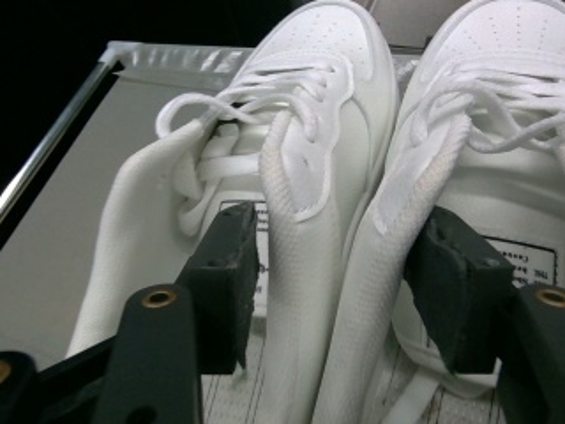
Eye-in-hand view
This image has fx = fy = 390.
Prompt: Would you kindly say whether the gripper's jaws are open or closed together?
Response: Open, with a gap between them

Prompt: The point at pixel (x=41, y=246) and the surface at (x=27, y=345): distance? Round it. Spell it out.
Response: seven centimetres

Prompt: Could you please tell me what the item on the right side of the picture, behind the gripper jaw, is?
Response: A white lace-up shoe

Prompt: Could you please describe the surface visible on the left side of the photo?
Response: A flat grey surface with a metallic edge

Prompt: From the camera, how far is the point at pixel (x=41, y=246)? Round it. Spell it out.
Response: twenty-seven centimetres

